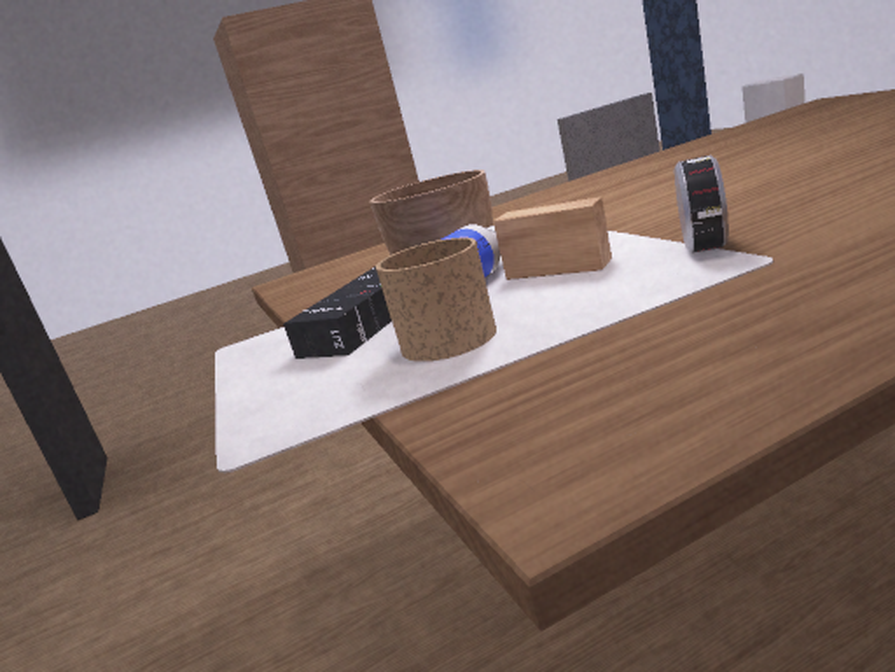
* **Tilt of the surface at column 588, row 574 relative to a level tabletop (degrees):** 90
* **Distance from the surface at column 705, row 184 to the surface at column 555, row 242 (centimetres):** 14.8
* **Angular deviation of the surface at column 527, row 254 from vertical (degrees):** 0
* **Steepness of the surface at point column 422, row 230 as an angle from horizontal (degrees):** 84
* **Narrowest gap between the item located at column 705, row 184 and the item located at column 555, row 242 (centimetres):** 7.0
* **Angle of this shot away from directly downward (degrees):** 71
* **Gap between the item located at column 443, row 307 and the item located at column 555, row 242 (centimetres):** 8.2
